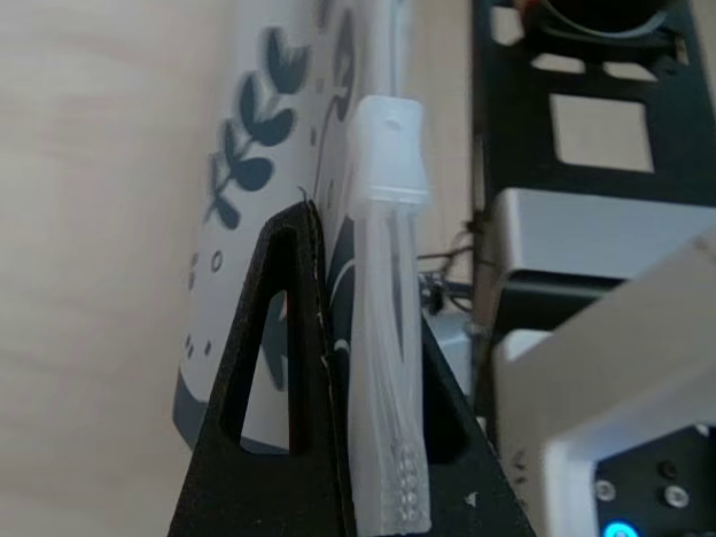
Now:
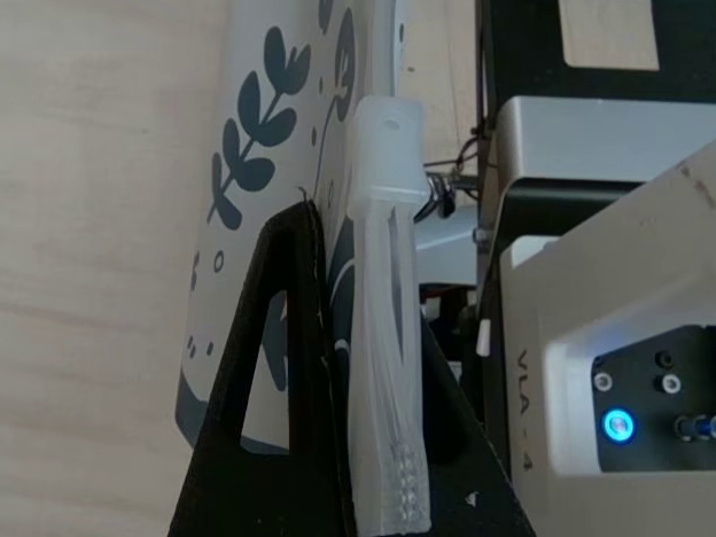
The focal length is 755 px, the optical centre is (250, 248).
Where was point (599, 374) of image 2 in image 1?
[601, 482]
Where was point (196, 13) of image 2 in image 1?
[193, 59]
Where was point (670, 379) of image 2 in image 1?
[675, 491]
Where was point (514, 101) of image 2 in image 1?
[509, 192]
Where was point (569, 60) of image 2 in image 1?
[563, 157]
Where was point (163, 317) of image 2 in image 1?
[134, 368]
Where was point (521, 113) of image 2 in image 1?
[517, 203]
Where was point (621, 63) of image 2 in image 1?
[615, 163]
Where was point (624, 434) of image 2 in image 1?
out of view
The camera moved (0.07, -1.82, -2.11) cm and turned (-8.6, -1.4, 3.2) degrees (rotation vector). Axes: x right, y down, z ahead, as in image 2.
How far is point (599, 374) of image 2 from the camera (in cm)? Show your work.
Same point in image 1: (601, 482)
Lens distortion: small
Corrected for the turn = (601, 482) rotated by (8.6, 1.4, -3.2) degrees = (621, 345)
Parallax in y = 345 - 374 = -29 px
Pixels from centre = 345 - 248 = 97 px
Depth = (focal length * move down - pixels from centre * move ahead) / parallax = (755 * (-1.82) - 97 * (-2.11)) / (-29) = (-1374.1 - (-204.67)) / (-29) = -1169.43 / (-29) = 40.3 cm
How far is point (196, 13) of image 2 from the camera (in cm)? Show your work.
Same point in image 1: (193, 59)
Lens distortion: small
Corrected for the turn = (193, 59) rotated by (8.6, 1.4, -3.2) degrees = (195, -63)
Parallax in y = -63 - 13 = -76 px
Pixels from centre = -63 - 248 = -311 px
Depth = (focal length * move down - pixels from centre * move ahead) / parallax = (755 * (-1.82) - (-311) * (-2.11)) / (-76) = (-1374.1 - 656.21) / (-76) = -2030.31 / (-76) = 26.7 cm
